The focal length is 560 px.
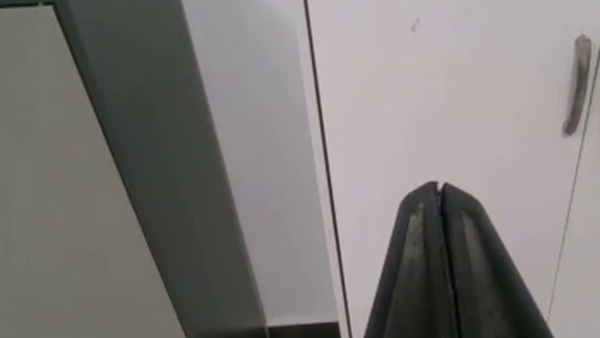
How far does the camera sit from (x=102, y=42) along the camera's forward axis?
1.978 feet

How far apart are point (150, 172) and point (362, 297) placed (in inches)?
11.46

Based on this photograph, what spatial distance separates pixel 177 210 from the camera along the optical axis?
0.761 m

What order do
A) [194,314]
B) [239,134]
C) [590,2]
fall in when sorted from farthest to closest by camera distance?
[239,134], [194,314], [590,2]

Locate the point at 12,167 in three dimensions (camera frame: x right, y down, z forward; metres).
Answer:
(-0.289, 0.001, 0.640)

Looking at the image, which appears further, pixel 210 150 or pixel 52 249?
pixel 210 150

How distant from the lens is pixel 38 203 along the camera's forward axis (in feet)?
2.179

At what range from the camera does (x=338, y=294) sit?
0.712 m

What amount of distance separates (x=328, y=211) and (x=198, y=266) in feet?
0.867

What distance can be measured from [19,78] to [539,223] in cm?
55.0

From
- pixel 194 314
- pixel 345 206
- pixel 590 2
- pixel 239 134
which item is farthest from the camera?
pixel 239 134

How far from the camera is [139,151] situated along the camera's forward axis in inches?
26.04

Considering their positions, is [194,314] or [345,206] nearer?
[345,206]

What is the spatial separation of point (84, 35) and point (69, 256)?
10.64 inches

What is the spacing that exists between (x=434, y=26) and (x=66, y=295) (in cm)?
54.3

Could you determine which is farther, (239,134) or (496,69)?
(239,134)

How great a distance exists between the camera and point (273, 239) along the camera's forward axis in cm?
107.8

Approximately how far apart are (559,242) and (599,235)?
0.156ft

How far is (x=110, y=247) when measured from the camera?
0.691 m

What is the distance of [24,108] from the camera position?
1.968 feet

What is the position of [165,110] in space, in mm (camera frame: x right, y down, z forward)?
(-162, -69, 750)

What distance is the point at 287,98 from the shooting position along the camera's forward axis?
917 millimetres

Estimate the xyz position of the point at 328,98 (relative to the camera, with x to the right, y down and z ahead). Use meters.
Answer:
(0.028, -0.066, 0.564)
